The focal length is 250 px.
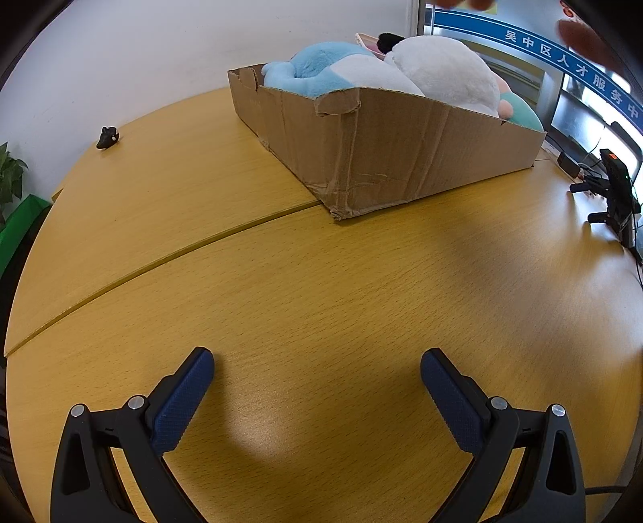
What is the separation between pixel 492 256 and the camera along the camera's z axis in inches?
6.38

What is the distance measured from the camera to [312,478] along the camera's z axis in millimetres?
84

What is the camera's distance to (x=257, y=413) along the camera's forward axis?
102mm

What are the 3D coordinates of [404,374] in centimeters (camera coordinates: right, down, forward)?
(4.3, 4.9, 11.4)

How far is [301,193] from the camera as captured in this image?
19.9 centimetres

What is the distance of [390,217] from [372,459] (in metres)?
0.16

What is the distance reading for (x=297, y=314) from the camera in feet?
0.44

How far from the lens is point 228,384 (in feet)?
0.36

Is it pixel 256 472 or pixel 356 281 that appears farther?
pixel 356 281

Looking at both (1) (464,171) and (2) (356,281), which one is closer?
(2) (356,281)

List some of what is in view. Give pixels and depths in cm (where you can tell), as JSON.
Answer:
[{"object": "shallow brown cardboard box", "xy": [402, 153], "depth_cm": 14.3}, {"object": "light wooden bench", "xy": [322, 282], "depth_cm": 14.7}, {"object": "large white plush toy", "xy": [442, 68]}]

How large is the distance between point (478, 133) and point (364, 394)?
0.22 meters

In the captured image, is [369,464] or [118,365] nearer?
[369,464]

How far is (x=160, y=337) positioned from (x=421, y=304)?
156 mm

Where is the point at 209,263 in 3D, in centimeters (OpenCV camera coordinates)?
(-7.3, -0.9, 15.5)

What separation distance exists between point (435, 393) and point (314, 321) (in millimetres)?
72

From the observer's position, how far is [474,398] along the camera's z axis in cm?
6.8

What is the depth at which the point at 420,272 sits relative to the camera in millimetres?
151
